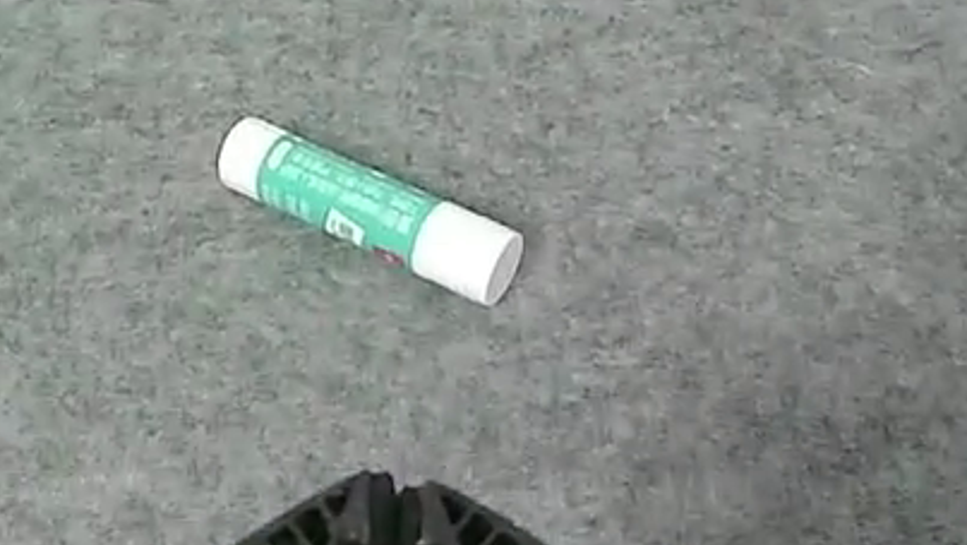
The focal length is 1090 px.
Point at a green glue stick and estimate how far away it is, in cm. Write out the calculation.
Pixel: (373, 212)
Endpoints: (222, 146), (515, 274)
Size in the image = √((515 - 222)² + (274 - 146)²) = 320 px
Real size ≈ 8.8 cm
Depth = focal length × real size / size in the image = 1090 × 8.8 / 320 = 30.0 cm
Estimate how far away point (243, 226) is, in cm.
30.2
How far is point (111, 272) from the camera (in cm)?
30.3
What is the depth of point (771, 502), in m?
0.246
